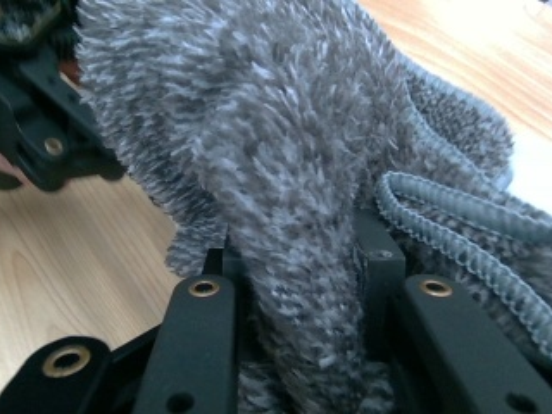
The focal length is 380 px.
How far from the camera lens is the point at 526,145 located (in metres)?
0.266

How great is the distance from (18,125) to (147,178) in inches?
3.75

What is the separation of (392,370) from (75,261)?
0.708ft

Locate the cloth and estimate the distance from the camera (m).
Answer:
[247,130], 0.078 m

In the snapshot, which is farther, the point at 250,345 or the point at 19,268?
the point at 19,268

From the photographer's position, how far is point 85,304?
0.218m

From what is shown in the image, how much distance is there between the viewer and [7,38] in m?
0.151

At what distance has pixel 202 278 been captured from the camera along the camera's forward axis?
7.6 centimetres

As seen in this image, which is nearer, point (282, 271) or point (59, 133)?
point (282, 271)

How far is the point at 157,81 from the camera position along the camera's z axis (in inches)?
3.36

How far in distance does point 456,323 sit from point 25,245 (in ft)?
0.853

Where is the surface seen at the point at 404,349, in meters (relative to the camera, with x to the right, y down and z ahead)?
(0.024, 0.027, 0.071)

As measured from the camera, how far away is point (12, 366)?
202 millimetres

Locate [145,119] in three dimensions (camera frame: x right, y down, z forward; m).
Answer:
(-0.031, -0.021, 0.089)

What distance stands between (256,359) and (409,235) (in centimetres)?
4.8

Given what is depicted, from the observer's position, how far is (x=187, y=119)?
3.32 inches

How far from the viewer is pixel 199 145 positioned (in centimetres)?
8.1

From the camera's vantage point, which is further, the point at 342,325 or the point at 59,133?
the point at 59,133
